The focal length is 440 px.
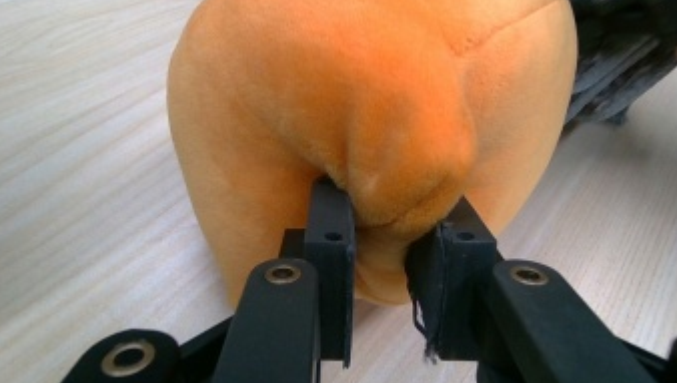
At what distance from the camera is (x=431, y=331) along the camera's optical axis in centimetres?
7.9

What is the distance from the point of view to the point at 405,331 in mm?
154

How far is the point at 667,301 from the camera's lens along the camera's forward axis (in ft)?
0.573

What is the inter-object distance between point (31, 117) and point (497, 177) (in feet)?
0.647

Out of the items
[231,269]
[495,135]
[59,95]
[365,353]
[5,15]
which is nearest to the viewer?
[495,135]

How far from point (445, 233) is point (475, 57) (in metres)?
0.042

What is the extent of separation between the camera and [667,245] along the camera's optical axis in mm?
193

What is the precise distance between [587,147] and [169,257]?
210 millimetres

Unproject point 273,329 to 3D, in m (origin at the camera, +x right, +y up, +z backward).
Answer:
(-0.009, -0.018, -0.058)

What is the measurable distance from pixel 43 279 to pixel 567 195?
0.218 m

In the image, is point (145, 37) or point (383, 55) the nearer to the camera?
point (383, 55)

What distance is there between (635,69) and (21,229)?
0.248 metres

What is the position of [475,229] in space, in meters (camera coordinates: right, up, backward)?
(0.025, -0.007, -0.078)

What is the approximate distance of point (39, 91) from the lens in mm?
201

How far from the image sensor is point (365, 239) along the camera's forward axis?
0.306 ft

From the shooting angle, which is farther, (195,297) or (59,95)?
(59,95)

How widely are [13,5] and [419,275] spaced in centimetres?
27.5

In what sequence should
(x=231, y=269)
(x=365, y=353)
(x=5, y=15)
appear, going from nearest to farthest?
(x=231, y=269), (x=365, y=353), (x=5, y=15)

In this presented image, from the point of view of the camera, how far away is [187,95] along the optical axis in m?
0.097

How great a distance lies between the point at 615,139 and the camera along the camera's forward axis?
233mm

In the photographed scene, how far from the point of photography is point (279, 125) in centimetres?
8.8

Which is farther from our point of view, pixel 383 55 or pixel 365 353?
pixel 365 353

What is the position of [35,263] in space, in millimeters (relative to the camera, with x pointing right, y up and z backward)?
(-106, -25, -152)
